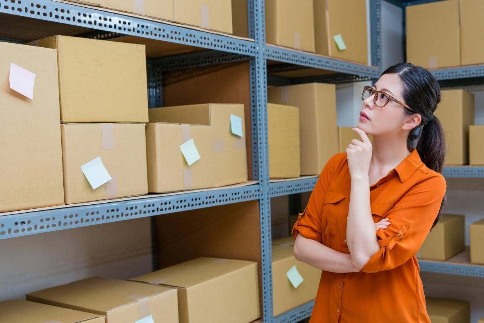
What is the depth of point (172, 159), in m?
1.88
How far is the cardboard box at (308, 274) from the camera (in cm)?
242.6
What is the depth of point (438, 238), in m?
3.05
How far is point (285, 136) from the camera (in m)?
2.41
